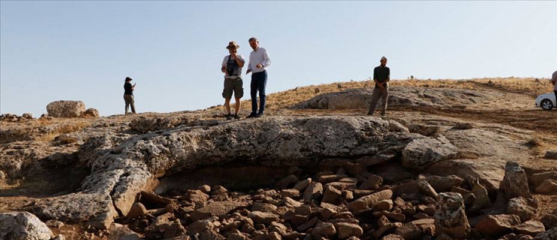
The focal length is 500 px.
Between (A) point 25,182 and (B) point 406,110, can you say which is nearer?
(A) point 25,182

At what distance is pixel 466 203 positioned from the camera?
6.98 m

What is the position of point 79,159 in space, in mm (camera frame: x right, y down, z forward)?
(-3563, 713, 9023)

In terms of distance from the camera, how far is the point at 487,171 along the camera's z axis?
8.04 m

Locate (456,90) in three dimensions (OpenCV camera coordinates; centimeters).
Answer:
(873, -145, 2470)

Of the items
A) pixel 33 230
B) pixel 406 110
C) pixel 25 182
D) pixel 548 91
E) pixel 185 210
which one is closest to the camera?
pixel 33 230

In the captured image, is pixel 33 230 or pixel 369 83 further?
pixel 369 83

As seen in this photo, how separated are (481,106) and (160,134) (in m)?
15.5

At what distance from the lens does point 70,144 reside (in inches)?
393

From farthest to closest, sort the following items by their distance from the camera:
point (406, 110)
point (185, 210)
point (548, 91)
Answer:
point (548, 91) → point (406, 110) → point (185, 210)

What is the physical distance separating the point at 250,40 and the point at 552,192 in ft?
19.1

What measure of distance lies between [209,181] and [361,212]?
2.95m

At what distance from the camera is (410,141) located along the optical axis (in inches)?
348

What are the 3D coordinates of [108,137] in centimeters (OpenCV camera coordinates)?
(-317, 33, 938)

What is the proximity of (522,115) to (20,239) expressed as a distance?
1465 centimetres

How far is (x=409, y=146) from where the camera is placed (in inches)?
339

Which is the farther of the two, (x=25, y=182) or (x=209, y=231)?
(x=25, y=182)

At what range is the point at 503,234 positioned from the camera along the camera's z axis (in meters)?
6.07

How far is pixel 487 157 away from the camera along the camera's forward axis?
8.70 meters

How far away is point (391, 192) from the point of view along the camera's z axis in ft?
24.5

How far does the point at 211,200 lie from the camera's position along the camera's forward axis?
750cm

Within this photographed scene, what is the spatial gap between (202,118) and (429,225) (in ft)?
20.1

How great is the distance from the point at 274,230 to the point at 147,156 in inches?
112
